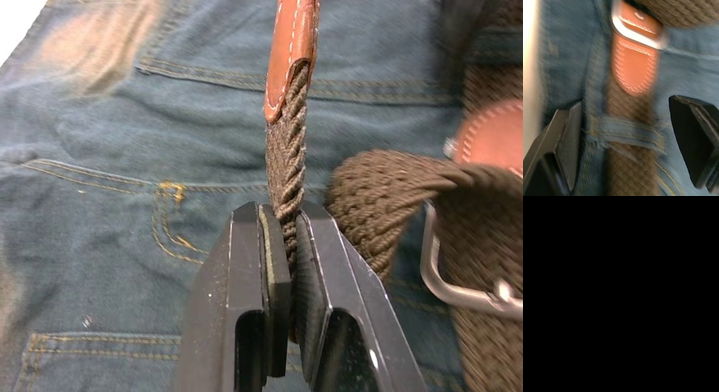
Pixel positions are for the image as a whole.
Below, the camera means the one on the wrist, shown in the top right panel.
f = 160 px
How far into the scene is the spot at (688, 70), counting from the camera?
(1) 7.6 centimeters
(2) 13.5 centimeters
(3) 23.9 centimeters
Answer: (2) 13.5 centimeters
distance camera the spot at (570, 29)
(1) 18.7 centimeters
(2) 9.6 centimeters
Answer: (2) 9.6 centimeters
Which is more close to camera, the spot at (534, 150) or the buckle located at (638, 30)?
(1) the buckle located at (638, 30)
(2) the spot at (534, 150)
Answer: (2) the spot at (534, 150)
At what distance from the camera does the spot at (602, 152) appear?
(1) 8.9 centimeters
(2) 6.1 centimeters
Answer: (1) 8.9 centimeters
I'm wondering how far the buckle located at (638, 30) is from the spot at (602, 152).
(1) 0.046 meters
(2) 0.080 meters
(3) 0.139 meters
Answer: (2) 0.080 meters
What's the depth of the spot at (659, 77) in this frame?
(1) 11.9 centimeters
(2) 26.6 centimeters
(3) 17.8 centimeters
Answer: (1) 11.9 centimeters
